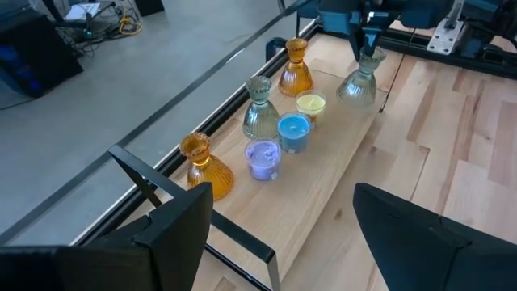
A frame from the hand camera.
Query: Can I get the width of the purple candle holder at (262, 150)?
Result: Around 1.8 inches, I'd say.
